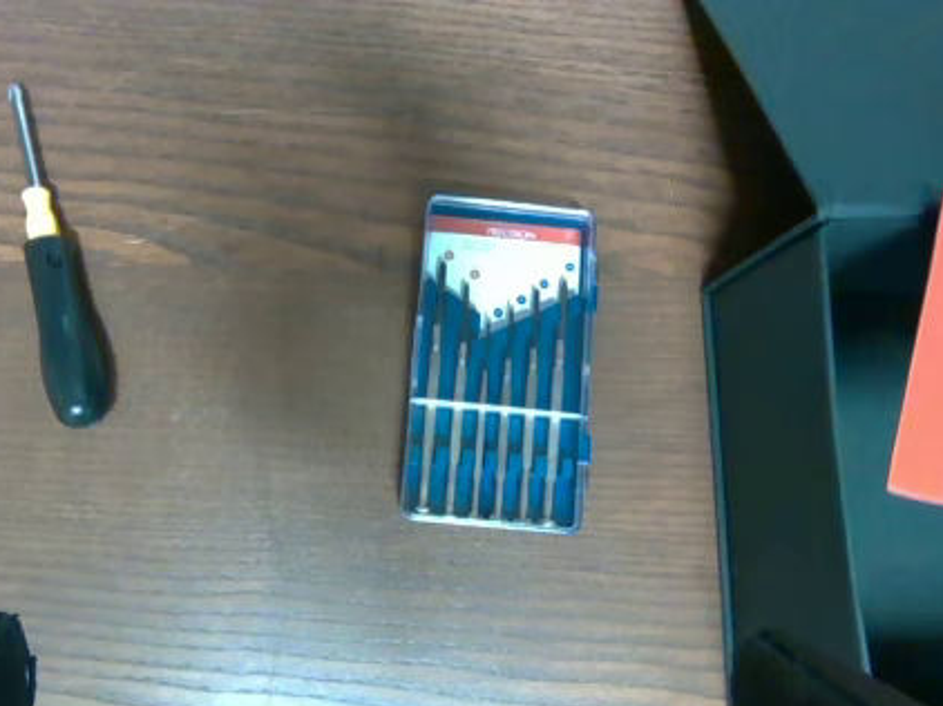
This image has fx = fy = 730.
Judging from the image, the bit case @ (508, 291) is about 134 mm long.
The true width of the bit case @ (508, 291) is 72 mm.
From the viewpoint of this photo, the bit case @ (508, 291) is 301 mm away.
